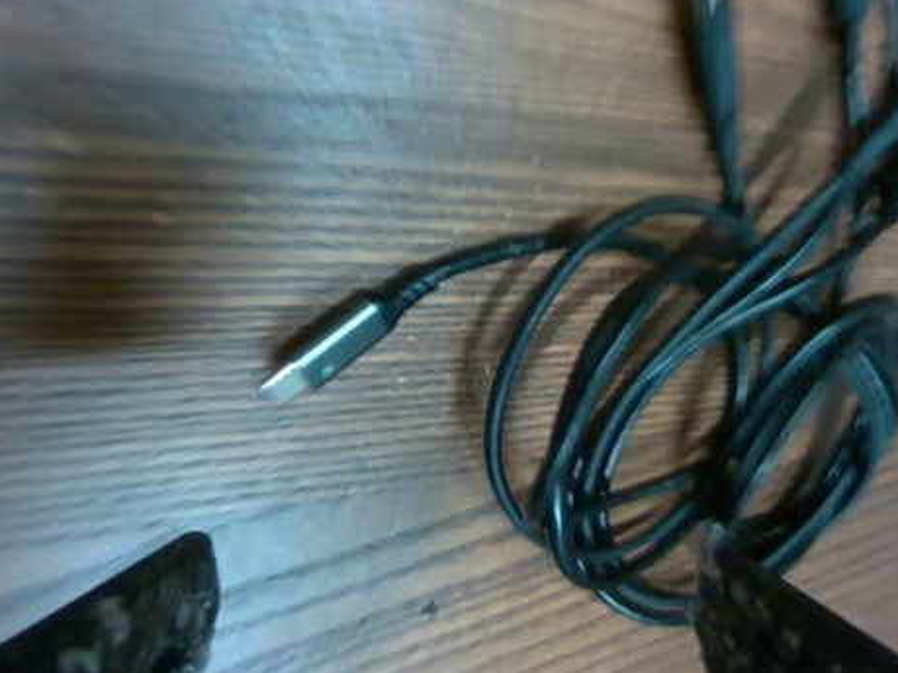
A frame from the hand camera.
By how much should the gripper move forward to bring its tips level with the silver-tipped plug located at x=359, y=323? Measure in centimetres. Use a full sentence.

Only counting the approach direction, the silver-tipped plug located at x=359, y=323 is forward of the fingertip plane by 5.8 centimetres.

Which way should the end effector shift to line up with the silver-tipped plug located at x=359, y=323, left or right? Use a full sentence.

In this image, the silver-tipped plug located at x=359, y=323 sits on the gripper's left.

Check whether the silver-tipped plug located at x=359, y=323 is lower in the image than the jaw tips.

No.

